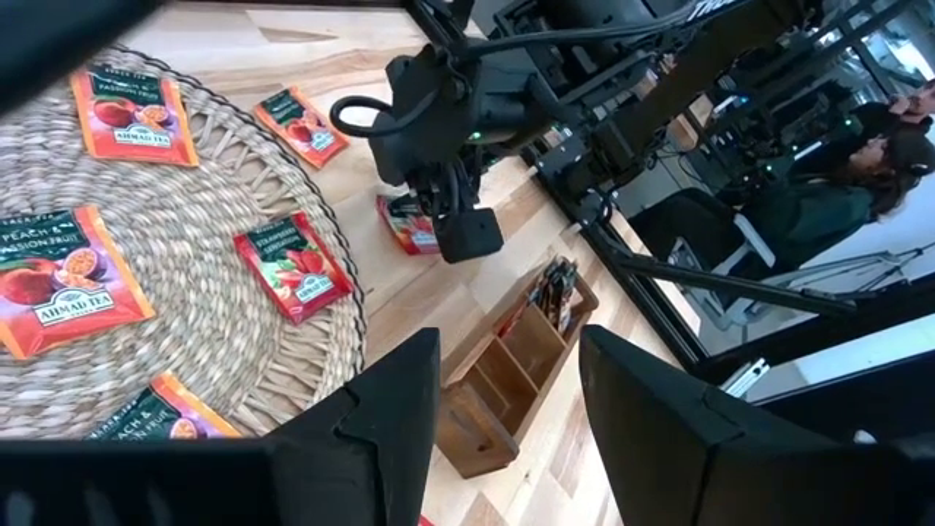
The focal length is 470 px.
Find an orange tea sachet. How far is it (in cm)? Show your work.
Pixel: (287, 111)
Edges: (271, 96), (331, 158)
Size in pixels = sqrt((331 - 271)**2 + (158 - 96)**2) = 86 px
Physical size ~ 7.6 cm
Distance from the camera = focal length * physical size / size in pixels = 470 * 7.6 / 86 = 41.5 cm
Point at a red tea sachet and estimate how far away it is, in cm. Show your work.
Pixel: (289, 262)
Edges: (266, 225), (322, 307)
Size in pixels = sqrt((322 - 266)**2 + (307 - 225)**2) = 99 px
Physical size ~ 7.3 cm
Distance from the camera = focal length * physical size / size in pixels = 470 * 7.3 / 99 = 34.7 cm
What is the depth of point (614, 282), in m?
0.723
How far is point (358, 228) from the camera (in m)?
0.428
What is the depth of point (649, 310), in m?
0.732
